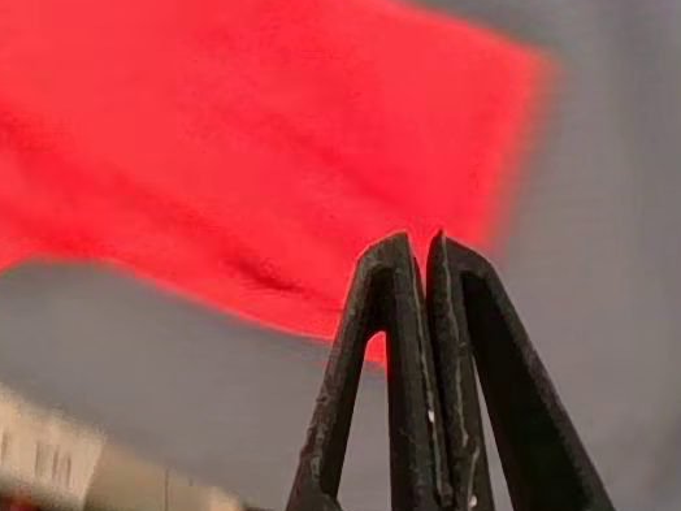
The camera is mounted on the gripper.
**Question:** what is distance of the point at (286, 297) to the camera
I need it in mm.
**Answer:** 339

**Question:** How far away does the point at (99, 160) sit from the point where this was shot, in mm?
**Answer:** 336

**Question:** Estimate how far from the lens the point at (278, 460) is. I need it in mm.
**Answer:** 354

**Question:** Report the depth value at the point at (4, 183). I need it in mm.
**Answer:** 334

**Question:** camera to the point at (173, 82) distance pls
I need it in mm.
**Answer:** 343

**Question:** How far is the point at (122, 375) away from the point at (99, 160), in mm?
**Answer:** 94

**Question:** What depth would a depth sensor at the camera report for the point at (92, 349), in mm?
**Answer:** 366

